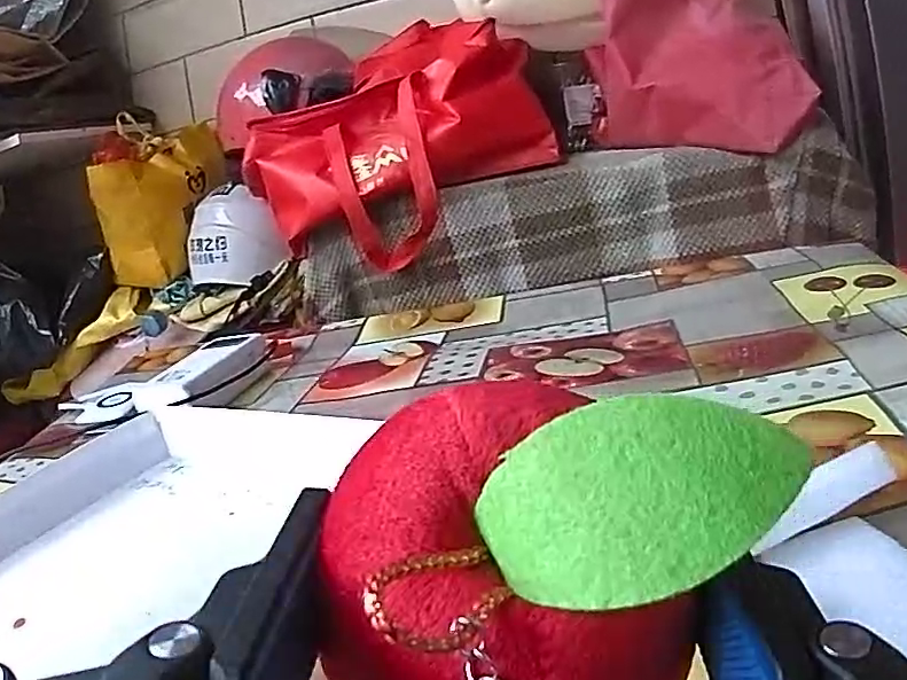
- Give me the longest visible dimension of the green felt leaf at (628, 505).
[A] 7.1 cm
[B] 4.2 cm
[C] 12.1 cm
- [B]
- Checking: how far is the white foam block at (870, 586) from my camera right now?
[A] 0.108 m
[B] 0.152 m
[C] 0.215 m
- [C]
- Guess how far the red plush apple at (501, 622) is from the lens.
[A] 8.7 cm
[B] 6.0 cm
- [A]
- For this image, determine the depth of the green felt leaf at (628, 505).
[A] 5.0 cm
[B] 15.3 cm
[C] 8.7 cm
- [C]
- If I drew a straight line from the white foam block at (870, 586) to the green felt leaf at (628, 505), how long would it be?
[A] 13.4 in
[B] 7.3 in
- [B]
